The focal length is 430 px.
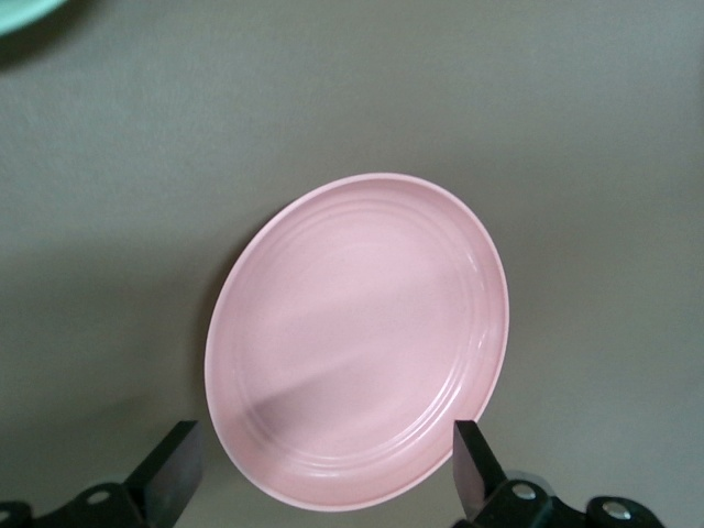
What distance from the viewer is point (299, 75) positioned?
0.742 ft

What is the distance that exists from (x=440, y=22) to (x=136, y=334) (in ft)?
0.822

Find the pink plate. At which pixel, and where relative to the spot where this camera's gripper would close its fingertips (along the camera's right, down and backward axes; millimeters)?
(358, 341), offset (12, -18, -97)

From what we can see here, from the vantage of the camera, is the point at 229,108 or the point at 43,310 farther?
the point at 229,108

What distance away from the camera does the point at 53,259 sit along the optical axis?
0.608 ft

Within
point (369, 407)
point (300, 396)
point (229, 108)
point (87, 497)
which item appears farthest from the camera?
point (369, 407)

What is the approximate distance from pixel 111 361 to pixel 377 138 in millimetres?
185

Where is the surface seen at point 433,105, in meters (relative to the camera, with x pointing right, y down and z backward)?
(0.050, -0.103, -0.269)

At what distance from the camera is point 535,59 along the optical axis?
0.304 metres

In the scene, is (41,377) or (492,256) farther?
(492,256)

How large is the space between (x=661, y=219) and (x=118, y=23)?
461 millimetres

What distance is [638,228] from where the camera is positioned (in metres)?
0.392

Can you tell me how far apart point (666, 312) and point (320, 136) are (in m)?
0.410

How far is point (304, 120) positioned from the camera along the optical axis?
0.230m

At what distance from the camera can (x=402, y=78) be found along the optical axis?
255 mm

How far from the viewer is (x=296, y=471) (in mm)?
243

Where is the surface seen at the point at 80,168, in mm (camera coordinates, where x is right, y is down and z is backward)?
(-121, -44, -186)

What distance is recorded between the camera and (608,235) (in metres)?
0.371
